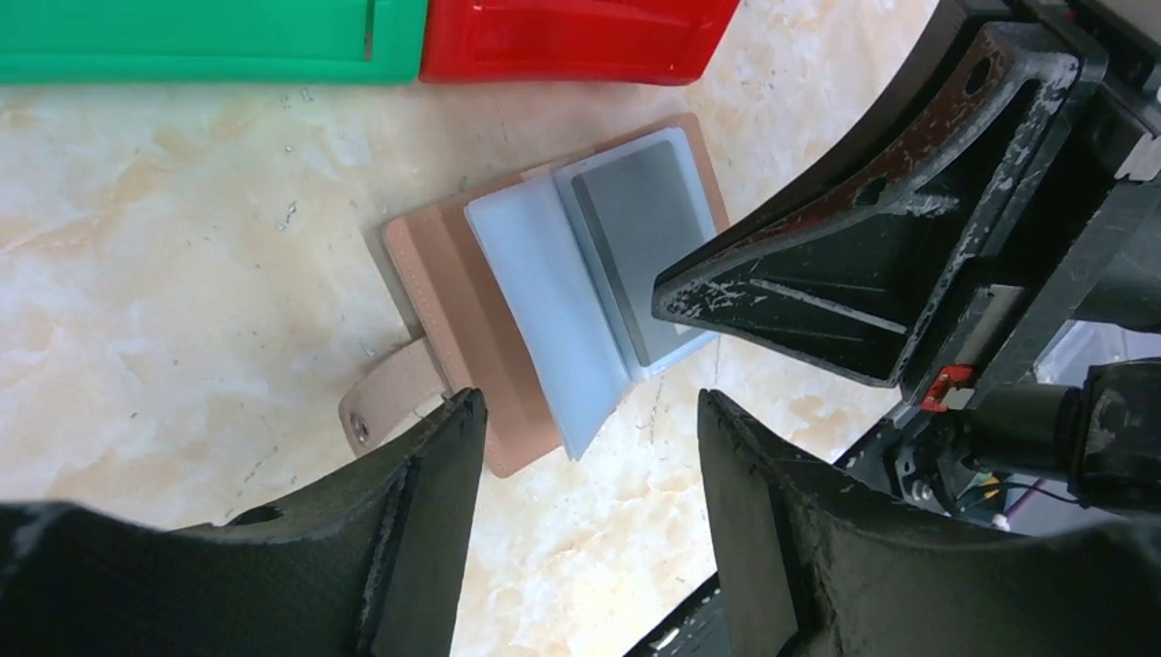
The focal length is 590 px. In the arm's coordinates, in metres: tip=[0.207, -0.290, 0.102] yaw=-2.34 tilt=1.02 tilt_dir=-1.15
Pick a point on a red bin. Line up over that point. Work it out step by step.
Red bin: pixel (497, 40)
Where the gripper would land: (467, 386)
Gap right in the image ≈ -0.008 m (measured parallel to the ground, though from here the point appears right of the landing spot)
Gap up in the image ≈ 0.112 m
Image right, in the arm's axes = (cos(yaw), sin(yaw)) = (cos(-2.34), sin(-2.34)) = (-0.696, -0.718)
Image up, in the arm's axes = (-sin(yaw), cos(yaw)) = (0.718, -0.696)
Move = gap right · image right + gap up · image up = -0.008 · (-0.696, -0.718) + 0.112 · (0.718, -0.696) = (0.086, -0.072) m
New position = tip + move = (0.207, -0.290) + (0.086, -0.072) = (0.293, -0.362) m
Distance to move = √(0.086² + (-0.072)²) = 0.112 m
Lined up before the move (within 0.02 m)? 0.112 ≥ 0.02, so no
